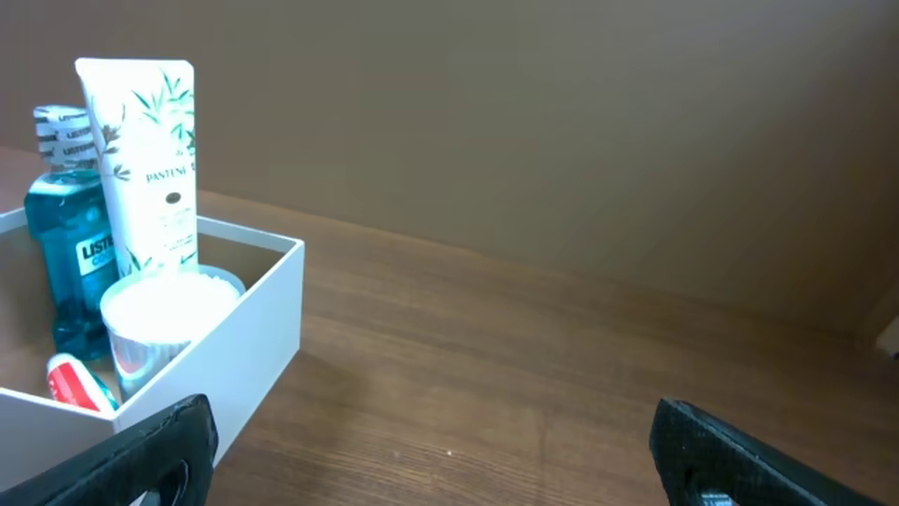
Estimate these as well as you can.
<question>How far forward of the tool tip is the bottle near <66, 215>, along the tool axis, in centimetres? Return JSON.</question>
<answer>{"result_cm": 18.7}</answer>
<question>how much the gripper must go left-right, up-down and front-back for touching the white tube near <138, 90>, in centimetres? Return JSON. Count left and down and forward as positive.</question>
<answer>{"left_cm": 18.5, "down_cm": -4.7, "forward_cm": 21.2}</answer>
